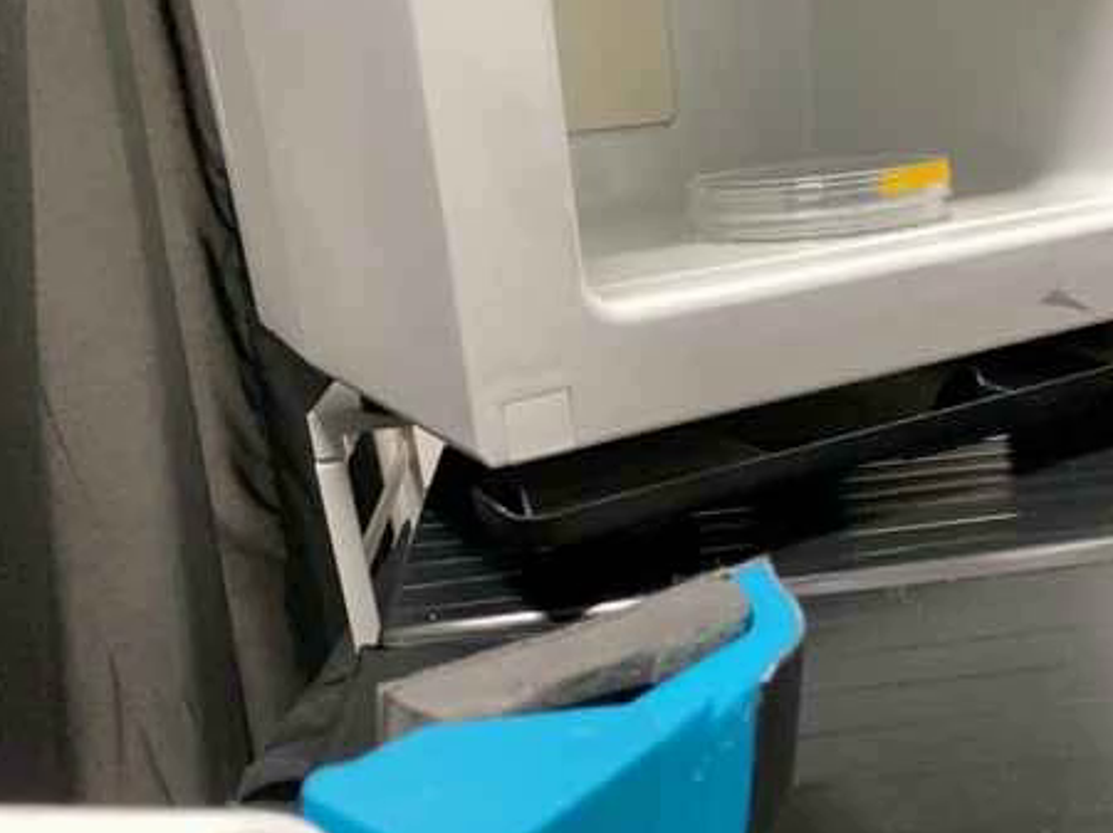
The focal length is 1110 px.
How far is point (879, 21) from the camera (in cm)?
58.5
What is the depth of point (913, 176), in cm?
40.7
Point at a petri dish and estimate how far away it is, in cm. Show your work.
Position in the image: (822, 196)
Edges: (690, 208), (949, 192)
Size in the image = sqrt((949 - 690)^2 + (208 - 192)^2) = 259 px
Actual size ≈ 9.7 cm
Depth = focal length * actual size / size in the image = 1110 * 9.7 / 259 = 41.6 cm
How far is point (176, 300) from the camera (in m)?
0.822
